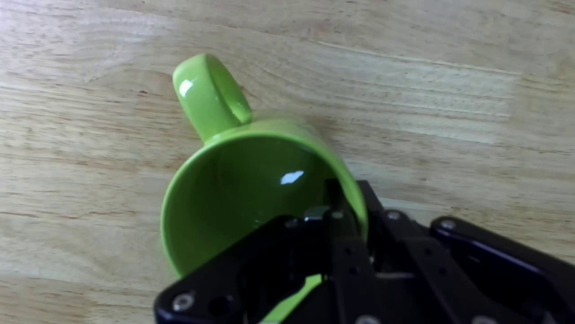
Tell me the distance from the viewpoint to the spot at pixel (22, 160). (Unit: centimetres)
About 23.5 centimetres
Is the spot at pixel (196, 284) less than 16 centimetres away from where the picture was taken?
Yes
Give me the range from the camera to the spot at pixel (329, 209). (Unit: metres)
About 0.135 metres
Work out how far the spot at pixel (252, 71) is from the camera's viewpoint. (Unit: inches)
About 8.8 inches
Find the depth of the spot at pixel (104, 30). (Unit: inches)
About 8.5 inches
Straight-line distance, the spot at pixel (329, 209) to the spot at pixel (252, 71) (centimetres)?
About 12.8 centimetres
